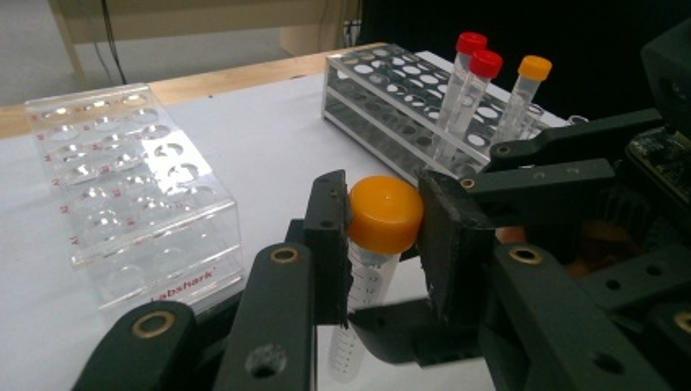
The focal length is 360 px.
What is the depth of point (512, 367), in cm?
6.0
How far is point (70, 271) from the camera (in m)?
0.230
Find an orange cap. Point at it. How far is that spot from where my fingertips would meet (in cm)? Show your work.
Where the fingertips would meet: pixel (376, 201), depth ≈ 11.2 cm
Orange cap: pixel (385, 199), depth ≈ 8.5 cm
Ahead = object depth - fingertip depth = 8.5 - 11.2 = -2.7 cm
Right of the fingertips ≈ 0.0 cm
Down from the fingertips ≈ -0.1 cm
Total distance = √(ahead² + right² + down²) = √((-2.7)² + 0.0² + (-0.1)²) = 2.7 cm
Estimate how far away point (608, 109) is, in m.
0.892
